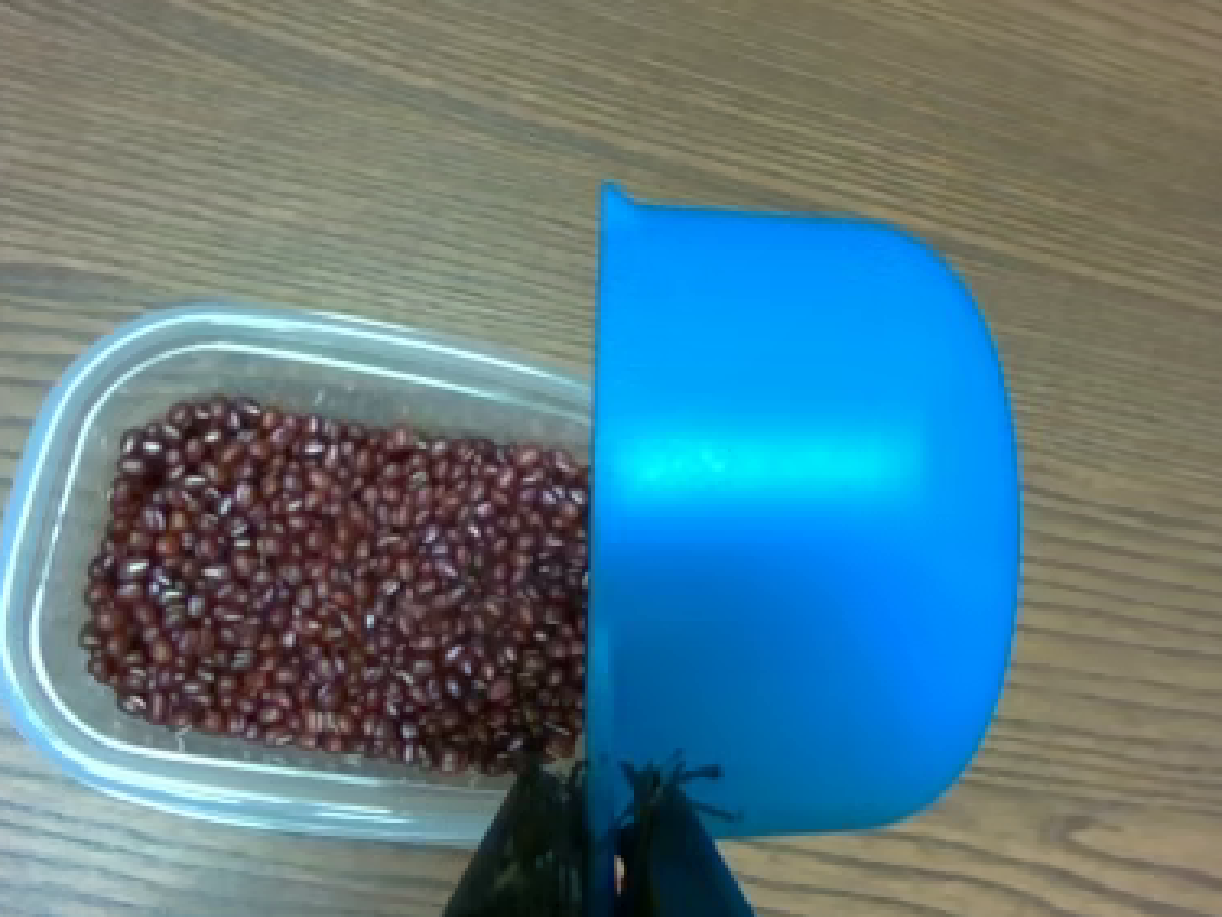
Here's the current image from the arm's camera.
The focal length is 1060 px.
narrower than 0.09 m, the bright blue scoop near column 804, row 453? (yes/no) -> yes
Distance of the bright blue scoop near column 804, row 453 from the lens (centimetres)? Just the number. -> 10.6
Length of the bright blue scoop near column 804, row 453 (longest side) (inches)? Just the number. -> 2.8
